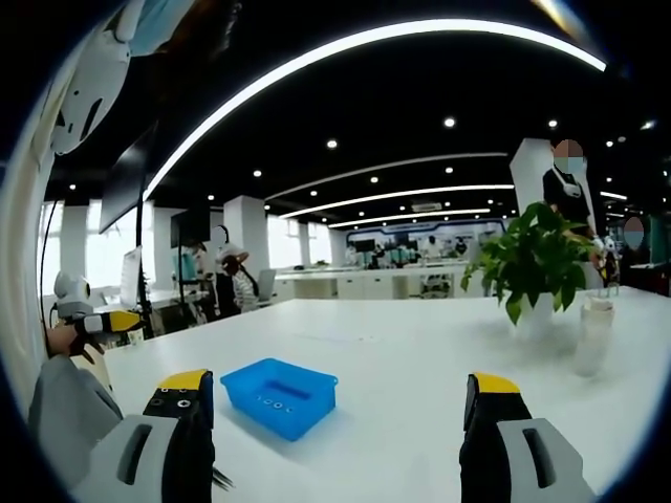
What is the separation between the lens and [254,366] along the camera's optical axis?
36.8 centimetres

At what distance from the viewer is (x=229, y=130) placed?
2.207m

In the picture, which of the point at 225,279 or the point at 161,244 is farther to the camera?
the point at 161,244

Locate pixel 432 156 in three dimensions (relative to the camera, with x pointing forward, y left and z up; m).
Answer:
(3.115, -1.578, 1.892)

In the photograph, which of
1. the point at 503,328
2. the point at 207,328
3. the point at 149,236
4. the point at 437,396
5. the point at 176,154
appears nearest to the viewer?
the point at 437,396

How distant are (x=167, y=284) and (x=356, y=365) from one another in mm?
4458

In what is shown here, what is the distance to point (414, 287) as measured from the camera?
418.4 cm

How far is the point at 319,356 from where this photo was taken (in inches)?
20.57

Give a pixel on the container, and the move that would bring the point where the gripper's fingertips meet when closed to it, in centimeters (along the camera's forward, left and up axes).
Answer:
(288, 424), offset (9.5, 6.5, -13.1)

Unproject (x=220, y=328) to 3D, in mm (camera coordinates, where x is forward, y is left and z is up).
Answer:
(774, 467, -235)

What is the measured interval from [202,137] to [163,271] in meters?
2.907

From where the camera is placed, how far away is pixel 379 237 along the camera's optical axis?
5.554 m

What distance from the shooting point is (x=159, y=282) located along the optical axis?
323.2 cm

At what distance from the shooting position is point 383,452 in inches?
7.84

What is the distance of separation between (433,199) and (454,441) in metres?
5.423

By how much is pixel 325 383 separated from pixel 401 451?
0.536ft

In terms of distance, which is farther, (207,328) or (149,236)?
(149,236)

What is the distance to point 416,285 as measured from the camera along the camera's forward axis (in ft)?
14.158
